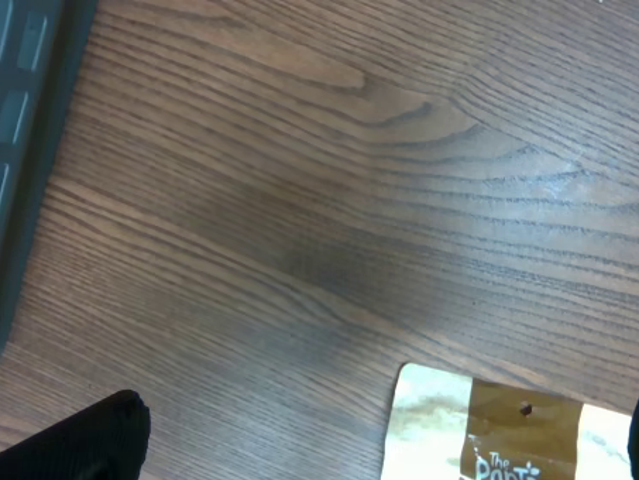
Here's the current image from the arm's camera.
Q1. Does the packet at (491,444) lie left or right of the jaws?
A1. Right

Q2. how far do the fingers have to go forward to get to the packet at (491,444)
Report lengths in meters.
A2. 0.132m

